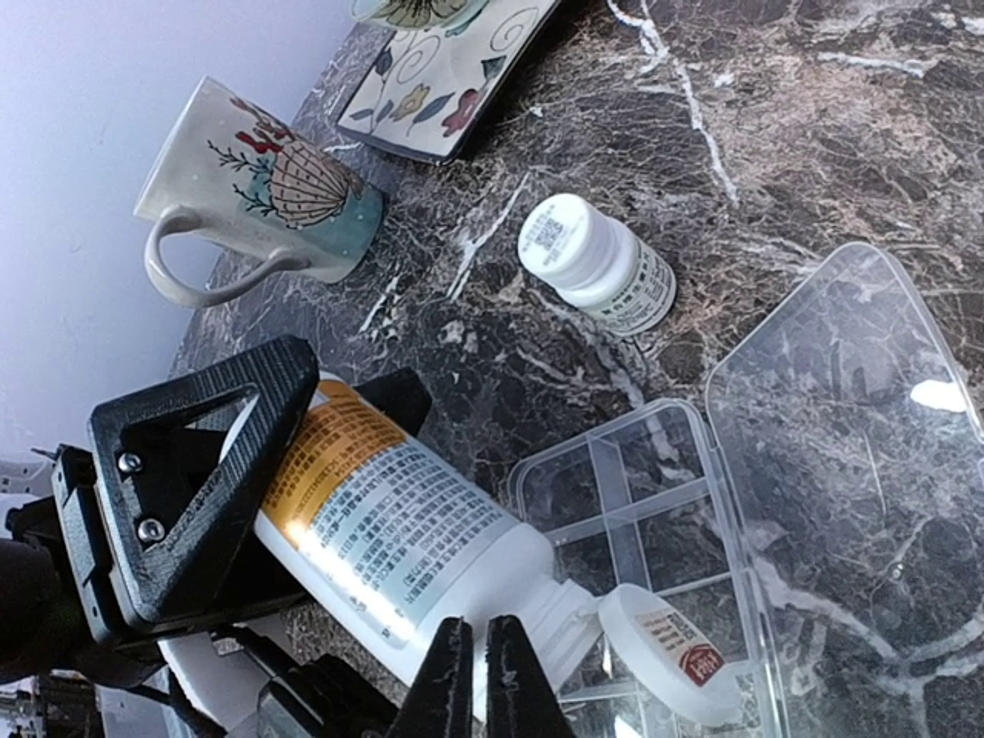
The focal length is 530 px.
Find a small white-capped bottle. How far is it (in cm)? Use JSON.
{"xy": [578, 249], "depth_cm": 13.4}
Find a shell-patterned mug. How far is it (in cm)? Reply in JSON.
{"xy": [237, 180], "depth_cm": 24.9}
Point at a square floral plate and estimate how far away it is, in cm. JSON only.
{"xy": [432, 80], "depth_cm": 31.9}
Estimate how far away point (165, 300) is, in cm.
62.6
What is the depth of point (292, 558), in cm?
11.6
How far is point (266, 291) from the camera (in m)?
0.43
